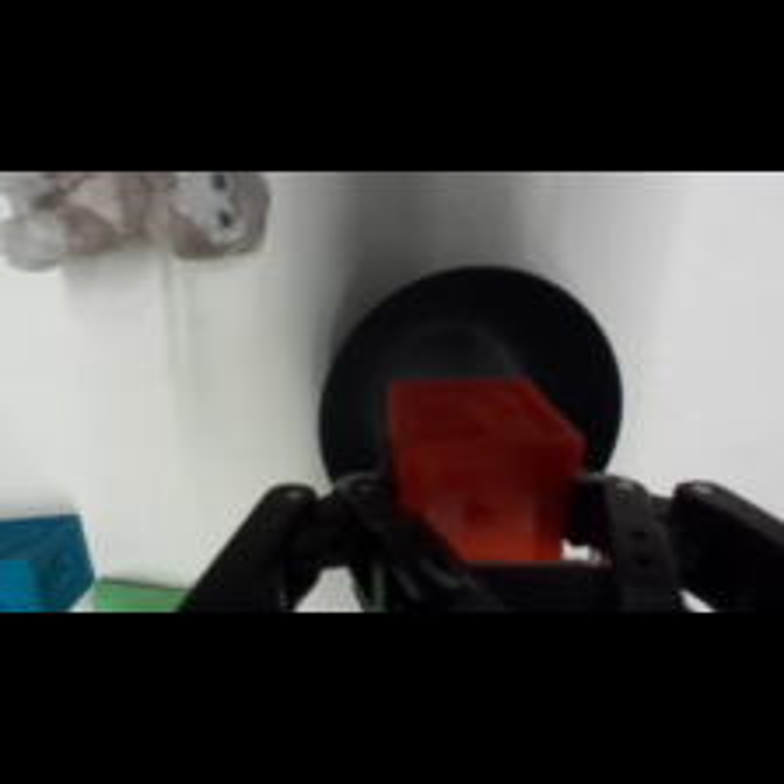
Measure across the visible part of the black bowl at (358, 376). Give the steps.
Physical size: about 16.1 cm
Edges: (328, 375), (618, 364)
Size in the image = sqrt((618 - 328)^2 + (375 - 364)^2) = 290 px
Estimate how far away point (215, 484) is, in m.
0.303
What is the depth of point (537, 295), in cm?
23.6
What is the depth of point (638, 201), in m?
0.276
